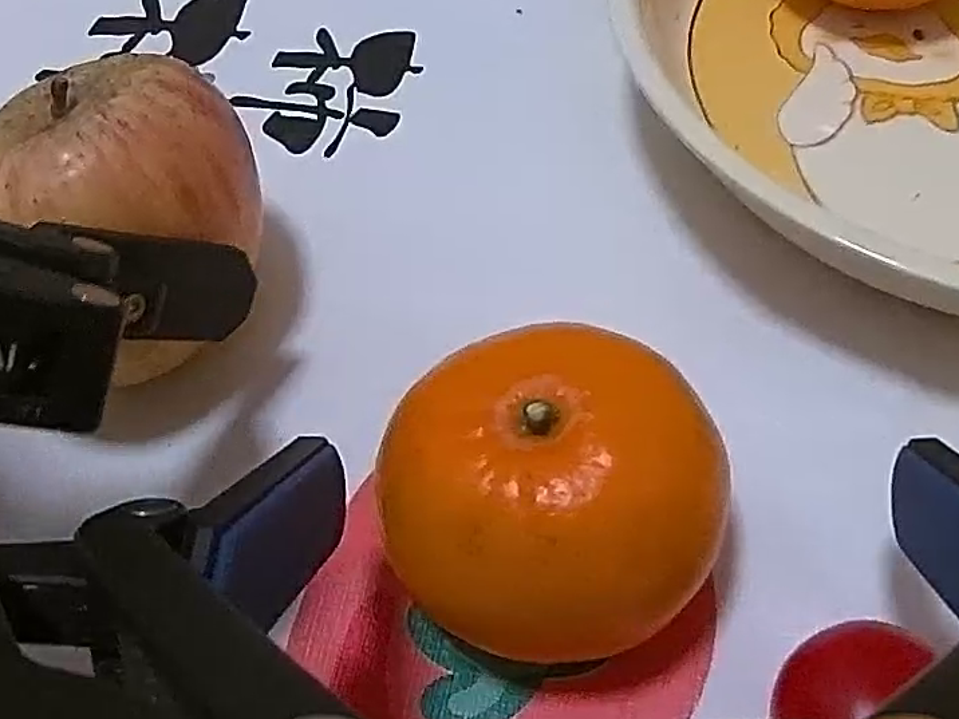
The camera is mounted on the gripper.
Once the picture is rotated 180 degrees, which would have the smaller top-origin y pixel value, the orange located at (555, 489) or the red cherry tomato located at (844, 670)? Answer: the red cherry tomato
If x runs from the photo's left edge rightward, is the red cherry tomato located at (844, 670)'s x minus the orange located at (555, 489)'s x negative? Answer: no
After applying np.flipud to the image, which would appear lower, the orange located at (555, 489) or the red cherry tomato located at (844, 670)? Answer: the orange
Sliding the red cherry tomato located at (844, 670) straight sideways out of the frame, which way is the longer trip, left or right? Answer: left
